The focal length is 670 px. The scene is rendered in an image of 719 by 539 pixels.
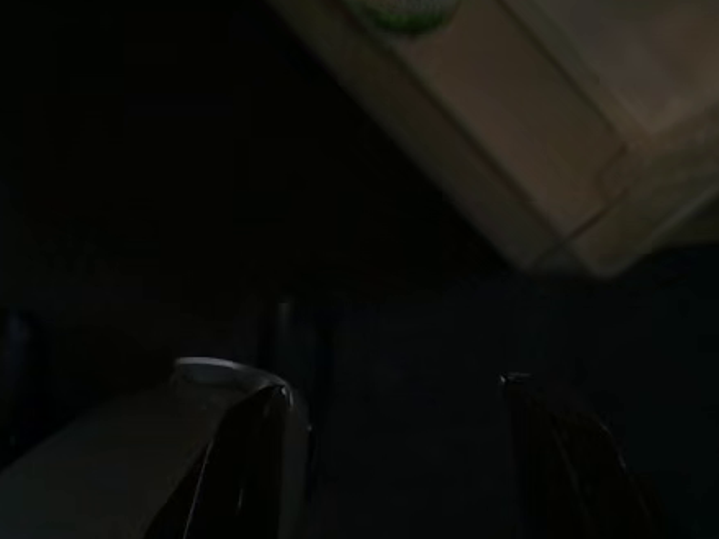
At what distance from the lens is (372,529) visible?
583 millimetres

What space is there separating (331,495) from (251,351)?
0.15 meters

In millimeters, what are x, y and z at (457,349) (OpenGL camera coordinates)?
(88, -72, -593)

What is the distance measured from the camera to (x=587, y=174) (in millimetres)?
314

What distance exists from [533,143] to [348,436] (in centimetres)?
35.6

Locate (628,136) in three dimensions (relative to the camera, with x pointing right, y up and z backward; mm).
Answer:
(127, 62, -315)

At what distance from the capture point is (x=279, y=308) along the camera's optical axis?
583 mm

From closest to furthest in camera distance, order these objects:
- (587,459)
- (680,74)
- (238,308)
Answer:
(587,459) → (680,74) → (238,308)

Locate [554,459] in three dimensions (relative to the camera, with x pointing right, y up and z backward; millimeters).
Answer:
(24, -24, -83)

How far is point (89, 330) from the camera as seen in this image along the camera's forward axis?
57.8 centimetres

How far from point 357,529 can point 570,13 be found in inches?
18.01

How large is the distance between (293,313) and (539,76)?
33.5cm

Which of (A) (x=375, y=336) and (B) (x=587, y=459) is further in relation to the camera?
(A) (x=375, y=336)

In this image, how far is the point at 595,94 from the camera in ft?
1.03

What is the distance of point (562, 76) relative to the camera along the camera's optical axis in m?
0.31

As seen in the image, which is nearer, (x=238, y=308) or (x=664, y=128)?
(x=664, y=128)

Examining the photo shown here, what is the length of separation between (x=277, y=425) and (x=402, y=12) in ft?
0.58

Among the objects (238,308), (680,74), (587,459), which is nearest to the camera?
(587,459)

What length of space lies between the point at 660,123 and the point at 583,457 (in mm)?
258

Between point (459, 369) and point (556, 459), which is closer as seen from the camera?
point (556, 459)

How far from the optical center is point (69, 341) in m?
0.58

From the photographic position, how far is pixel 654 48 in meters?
0.28

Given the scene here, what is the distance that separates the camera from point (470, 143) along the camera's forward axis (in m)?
0.31
